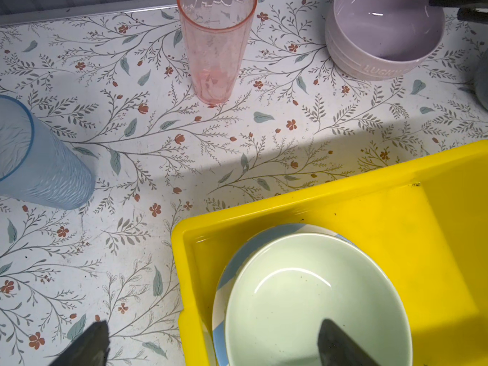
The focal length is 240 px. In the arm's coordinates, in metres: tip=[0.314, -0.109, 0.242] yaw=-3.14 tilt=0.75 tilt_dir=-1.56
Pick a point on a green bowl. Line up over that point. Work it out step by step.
Green bowl: at (295, 308)
Going straight down, the gripper lands at: (208, 290)
Offset right in the picture ~ 0.092 m
Offset up in the picture ~ -0.014 m
Picture right, in the arm's axes = (cos(yaw), sin(yaw)) = (cos(-3.14), sin(-3.14)) = (-1.000, -0.002)
Picture up, in the arm's axes = (-sin(yaw), cos(yaw)) = (0.002, -1.000)
Move = offset right * picture right + offset up * picture up = 0.092 * (-1.000, -0.002) + (-0.014) * (0.002, -1.000) = (-0.092, 0.014) m
Target = tip + move = (0.314, -0.109) + (-0.092, 0.014) = (0.222, -0.095) m
Length of the move = sqrt((-0.092)**2 + 0.014**2) = 0.093 m
Lined up before moving (within 0.02 m)? 0.093 >= 0.02, so no
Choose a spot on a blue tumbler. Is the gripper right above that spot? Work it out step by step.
Blue tumbler: at (11, 152)
Going straight down, the gripper lands at: (208, 290)
Offset right in the picture ~ -0.226 m
Offset up in the picture ~ 0.145 m
Picture right, in the arm's axes = (cos(yaw), sin(yaw)) = (cos(-3.14), sin(-3.14)) = (-1.000, -0.002)
Picture up, in the arm's axes = (-sin(yaw), cos(yaw)) = (0.002, -1.000)
Move = offset right * picture right + offset up * picture up = -0.226 * (-1.000, -0.002) + 0.145 * (0.002, -1.000) = (0.226, -0.145) m
Target = tip + move = (0.314, -0.109) + (0.226, -0.145) = (0.540, -0.254) m
Length of the move = sqrt(0.226**2 + (-0.145)**2) = 0.269 m
Lined up (within 0.02 m)? 0.269 >= 0.02, so no
